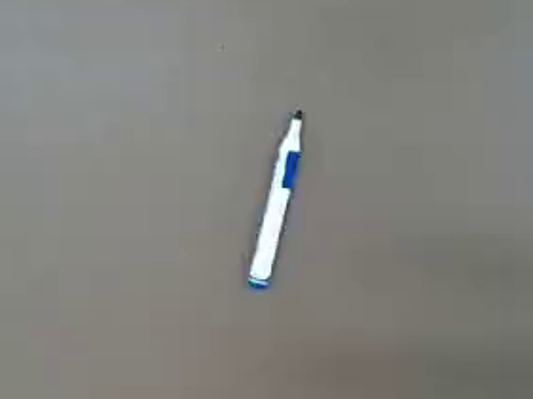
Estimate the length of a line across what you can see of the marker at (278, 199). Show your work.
Real span: about 13.4 cm
Opposite edges: (257, 287), (299, 113)
Span in the image = sqrt((299 - 257)^2 + (287 - 113)^2) = 179 px
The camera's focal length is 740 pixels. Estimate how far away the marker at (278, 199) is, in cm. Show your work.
Depth = focal length * real span / span in the image = 740 * 13.4 / 179 = 55.4 cm
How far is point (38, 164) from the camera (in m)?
0.573
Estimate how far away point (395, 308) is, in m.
0.572
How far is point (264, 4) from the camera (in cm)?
54.3
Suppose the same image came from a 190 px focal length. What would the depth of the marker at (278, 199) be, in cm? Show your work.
Depth = focal length * real span / span in the image = 190 * 13.4 / 179 = 14.2 cm
